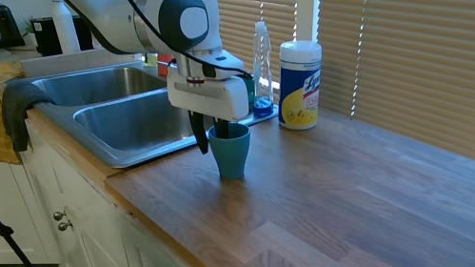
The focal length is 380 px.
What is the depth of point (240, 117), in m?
0.686
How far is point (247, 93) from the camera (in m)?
0.683
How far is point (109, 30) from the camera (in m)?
0.587
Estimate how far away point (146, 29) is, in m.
0.559
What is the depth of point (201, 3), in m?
0.591
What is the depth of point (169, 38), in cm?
56.2
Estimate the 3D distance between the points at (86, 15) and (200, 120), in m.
0.276
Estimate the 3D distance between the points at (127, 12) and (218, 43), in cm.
16.2
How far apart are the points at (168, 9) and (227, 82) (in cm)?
15.1
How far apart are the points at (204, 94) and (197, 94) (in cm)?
2.0
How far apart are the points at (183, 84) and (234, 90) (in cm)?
14.0
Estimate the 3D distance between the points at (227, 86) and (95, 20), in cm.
22.4
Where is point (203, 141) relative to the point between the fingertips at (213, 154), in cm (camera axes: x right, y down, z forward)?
-2.3, -2.7, 0.5
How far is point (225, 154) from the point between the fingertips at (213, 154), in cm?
3.6
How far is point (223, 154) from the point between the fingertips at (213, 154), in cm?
3.7
